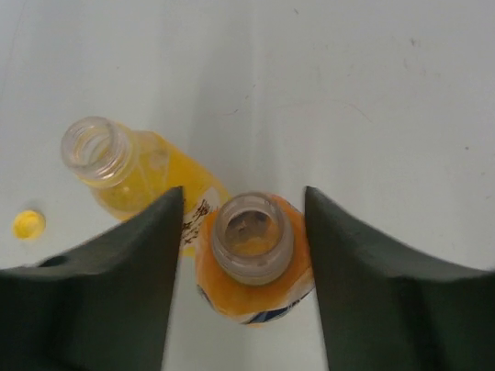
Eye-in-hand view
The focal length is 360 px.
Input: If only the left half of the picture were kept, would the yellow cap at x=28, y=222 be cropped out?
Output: no
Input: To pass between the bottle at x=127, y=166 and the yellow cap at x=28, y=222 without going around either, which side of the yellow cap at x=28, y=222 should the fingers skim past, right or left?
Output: right
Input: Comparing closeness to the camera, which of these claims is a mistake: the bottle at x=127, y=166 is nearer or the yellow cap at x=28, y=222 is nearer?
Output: the yellow cap is nearer
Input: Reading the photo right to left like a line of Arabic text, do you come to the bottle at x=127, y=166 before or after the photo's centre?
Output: after
